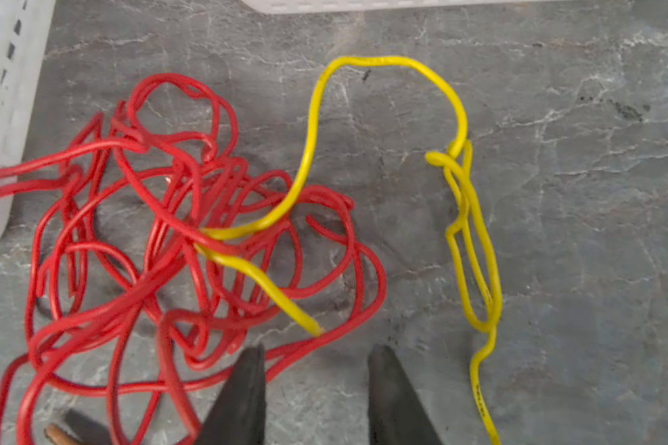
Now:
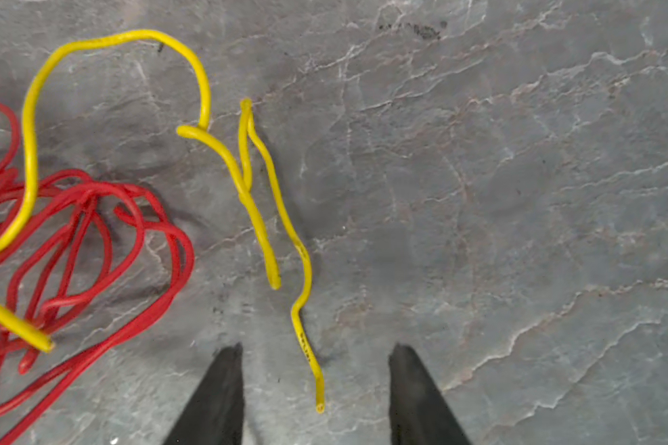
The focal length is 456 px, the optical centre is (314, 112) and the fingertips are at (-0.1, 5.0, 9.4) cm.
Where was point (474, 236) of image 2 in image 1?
[666, 328]
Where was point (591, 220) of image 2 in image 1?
out of view
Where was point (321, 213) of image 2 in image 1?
[506, 267]
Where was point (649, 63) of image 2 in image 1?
out of view
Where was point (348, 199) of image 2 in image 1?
[535, 260]
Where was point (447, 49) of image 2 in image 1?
[648, 133]
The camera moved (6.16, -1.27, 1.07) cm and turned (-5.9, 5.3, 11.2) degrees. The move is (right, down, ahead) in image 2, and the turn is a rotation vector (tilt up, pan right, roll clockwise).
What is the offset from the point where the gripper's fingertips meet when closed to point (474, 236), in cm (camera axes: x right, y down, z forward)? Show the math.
In image 1: (666, 328)
Lens distortion: small
Without the rotation = (666, 328) rotated by (5.9, -5.3, -11.2) degrees = (620, 201)
Parallax in x = 620 - 474 = 146 px
Pixels from centre = 620 - 314 = 306 px
Depth = (focal length × move right - pixels from centre × move ahead) / parallax = (456 × 6.16 - 306 × 1.07) / 146 = (2808.96 - 327.42) / 146 = 2481.54 / 146 = 17.0 cm
Right of the camera ≈ 5.9 cm
Down from the camera ≈ 4.3 cm
Offset = (right, down, depth) - fingertips = (5.9, 4.3, 17.0) - (-0.1, 5.0, 9.4) = (6.0, -0.7, 7.6) cm
Would closing now pinch that exact spot? no
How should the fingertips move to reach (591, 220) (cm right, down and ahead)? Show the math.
In image 1: out of view, so can't triangulate
Depth by eye ≈ 17.2 cm
Right of the camera ≈ 10.4 cm
Down from the camera ≈ 3.8 cm
Offset = (right, down, depth) - fingertips = (10.4, 3.8, 17.2) - (-0.1, 5.0, 9.4) = (10.5, -1.2, 7.8) cm
Would closing now pinch that exact spot? no
